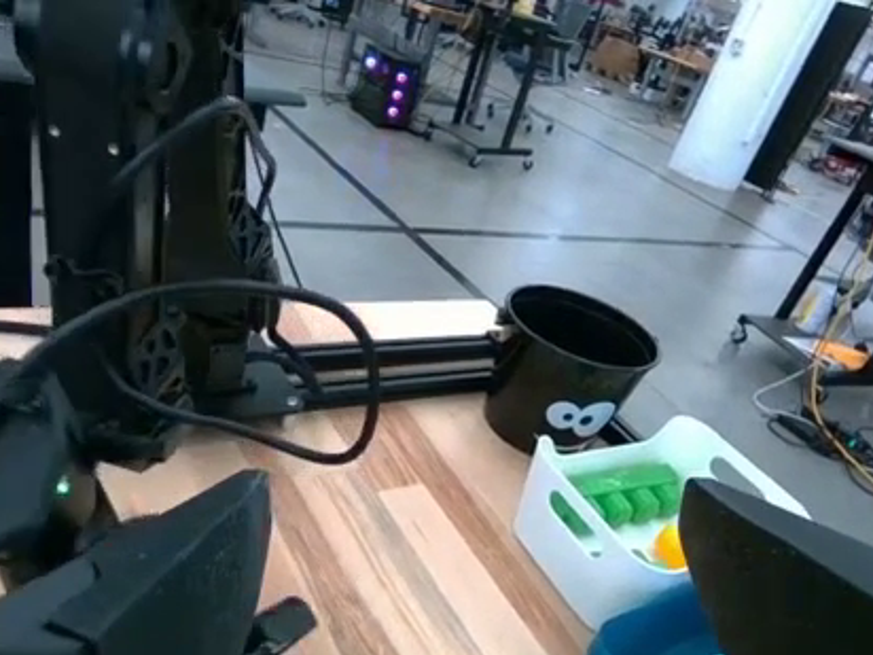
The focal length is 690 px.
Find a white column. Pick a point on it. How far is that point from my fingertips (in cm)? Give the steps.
Where the fingertips would meet: pixel (480, 501), depth ≈ 10.9 cm
White column: pixel (763, 83), depth ≈ 527.6 cm
Ahead = object depth − fingertip depth = 527.6 − 10.9 = 516.7 cm
Right of the fingertips ≈ 269.8 cm
Down from the fingertips ≈ -233.6 cm
Total distance = √(ahead² + right² + down²) = √(516.7² + 269.8² + (-233.6)²) = 628.0 cm
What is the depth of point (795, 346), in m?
3.231
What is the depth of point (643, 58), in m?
6.017
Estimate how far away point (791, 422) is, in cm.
283.8
